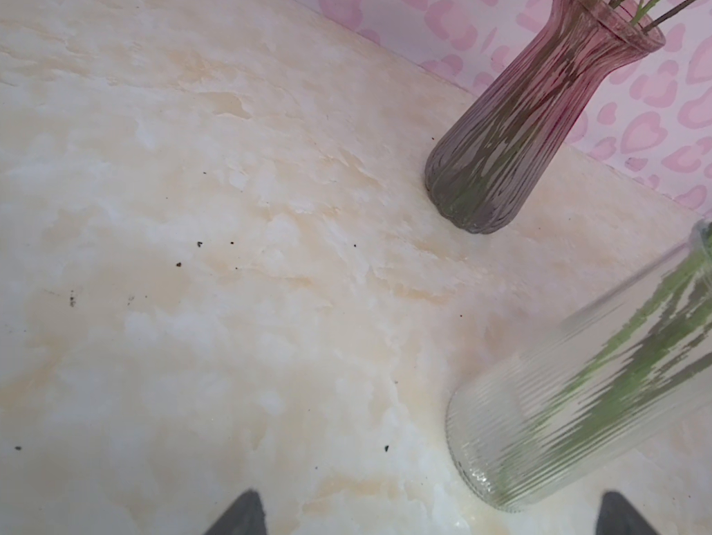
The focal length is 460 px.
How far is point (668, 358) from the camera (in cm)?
20.9
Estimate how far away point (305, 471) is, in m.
0.259
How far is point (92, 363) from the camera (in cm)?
23.7
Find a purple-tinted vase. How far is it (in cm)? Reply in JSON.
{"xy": [492, 156], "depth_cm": 40.7}
